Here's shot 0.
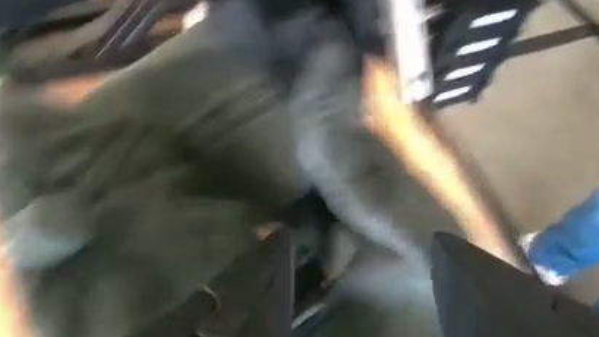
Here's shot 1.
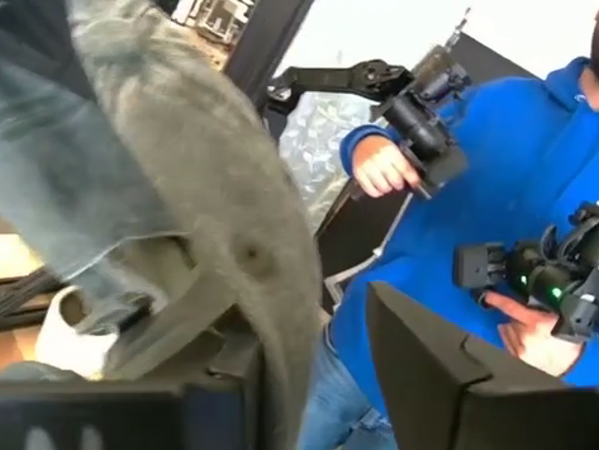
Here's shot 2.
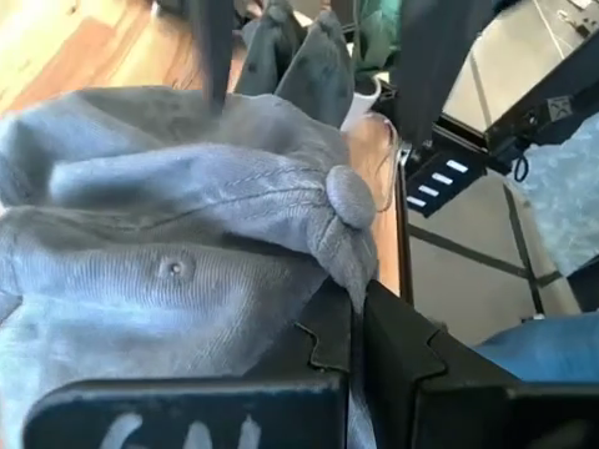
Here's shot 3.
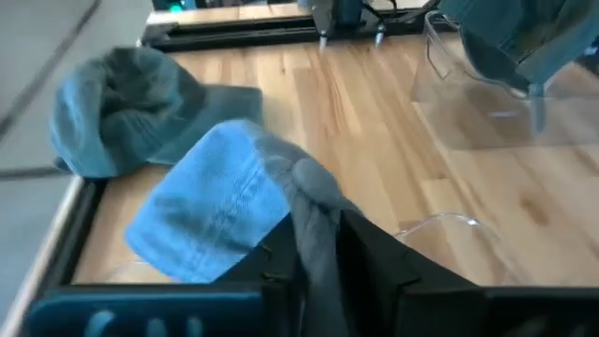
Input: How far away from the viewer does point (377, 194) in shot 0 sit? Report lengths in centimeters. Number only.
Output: 14.7
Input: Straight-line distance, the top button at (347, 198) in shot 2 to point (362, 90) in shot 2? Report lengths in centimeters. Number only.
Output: 53.6
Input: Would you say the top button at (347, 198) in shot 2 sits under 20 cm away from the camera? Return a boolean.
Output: true
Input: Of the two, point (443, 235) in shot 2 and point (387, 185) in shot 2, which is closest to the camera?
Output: point (387, 185) in shot 2
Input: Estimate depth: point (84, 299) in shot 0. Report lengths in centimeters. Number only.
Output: 13.7
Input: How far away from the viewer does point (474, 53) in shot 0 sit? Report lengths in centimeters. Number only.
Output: 56.9
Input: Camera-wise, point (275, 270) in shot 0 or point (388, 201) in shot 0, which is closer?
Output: point (275, 270) in shot 0
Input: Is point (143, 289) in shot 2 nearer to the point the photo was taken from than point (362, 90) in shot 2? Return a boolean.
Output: true
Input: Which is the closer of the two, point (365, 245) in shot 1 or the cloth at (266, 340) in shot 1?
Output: cloth at (266, 340) in shot 1
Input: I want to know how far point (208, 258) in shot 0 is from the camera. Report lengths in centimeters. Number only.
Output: 14.8
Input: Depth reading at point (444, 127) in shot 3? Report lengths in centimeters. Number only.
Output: 41.4
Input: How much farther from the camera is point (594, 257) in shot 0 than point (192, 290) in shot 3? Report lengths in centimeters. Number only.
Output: 100.5
